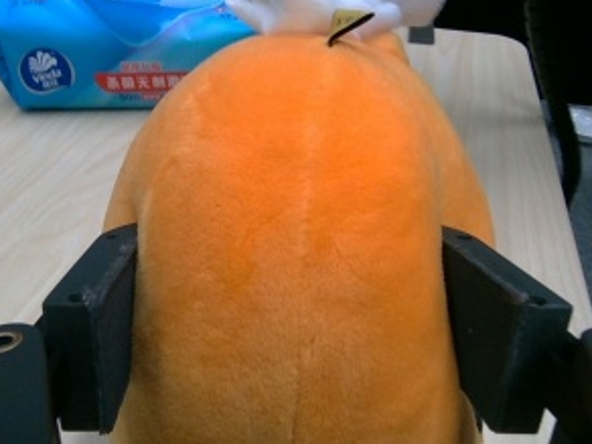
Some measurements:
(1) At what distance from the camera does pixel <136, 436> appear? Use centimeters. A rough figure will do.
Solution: 8
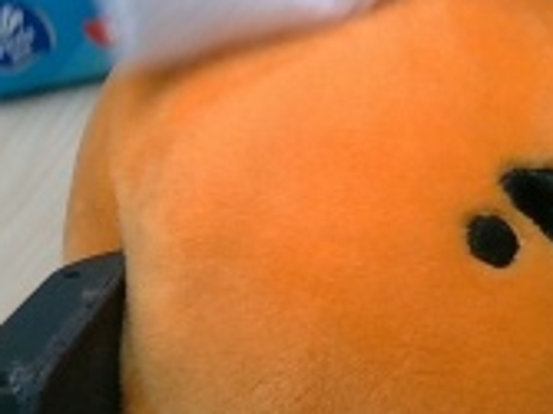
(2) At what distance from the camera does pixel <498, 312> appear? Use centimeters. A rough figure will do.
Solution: 7
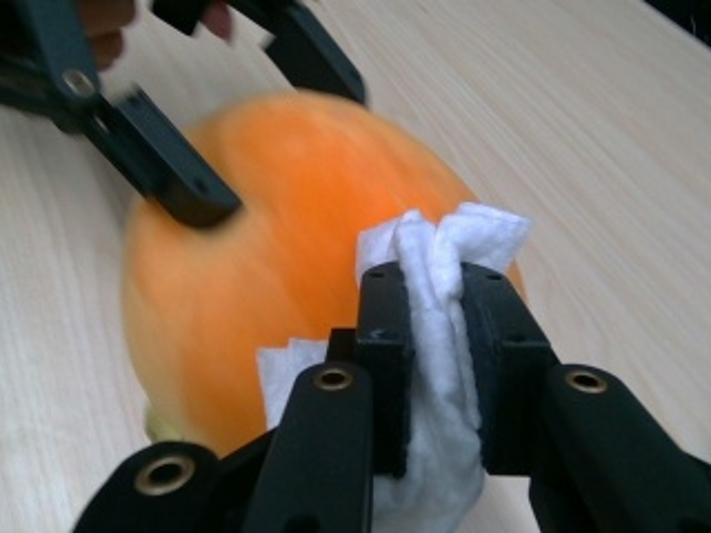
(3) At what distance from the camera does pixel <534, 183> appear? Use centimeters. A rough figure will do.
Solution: 28
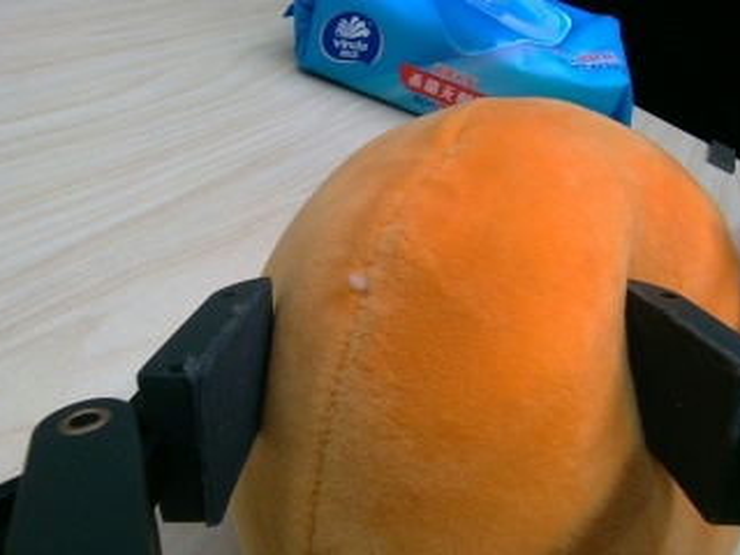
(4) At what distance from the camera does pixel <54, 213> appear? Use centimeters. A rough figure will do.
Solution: 19
